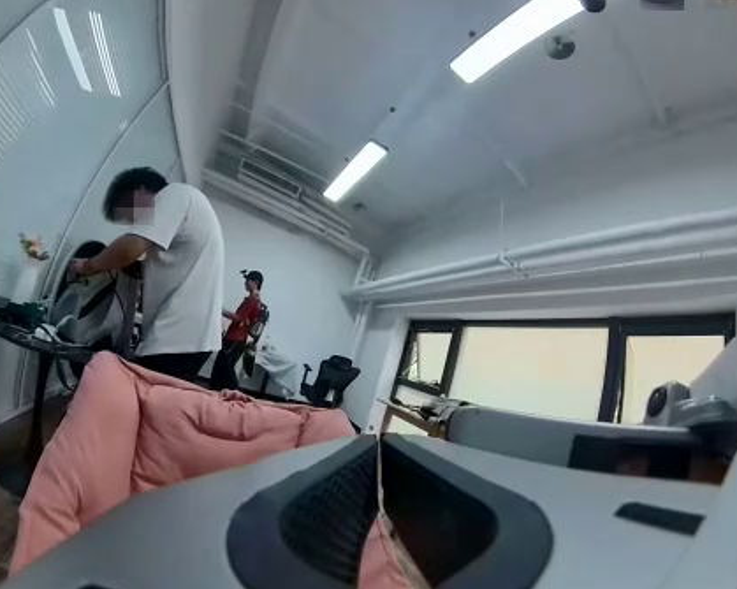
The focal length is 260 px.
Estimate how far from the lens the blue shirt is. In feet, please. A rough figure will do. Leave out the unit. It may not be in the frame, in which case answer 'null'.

null

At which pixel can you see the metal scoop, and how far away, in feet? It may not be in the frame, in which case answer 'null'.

null

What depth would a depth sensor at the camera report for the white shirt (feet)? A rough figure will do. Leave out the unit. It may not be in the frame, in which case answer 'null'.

3

